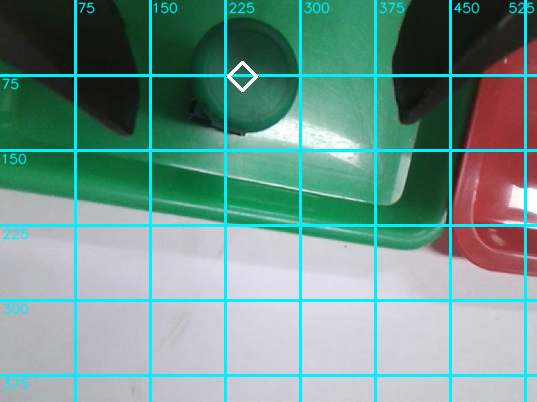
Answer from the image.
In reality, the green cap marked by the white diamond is 0.038 metres wide.
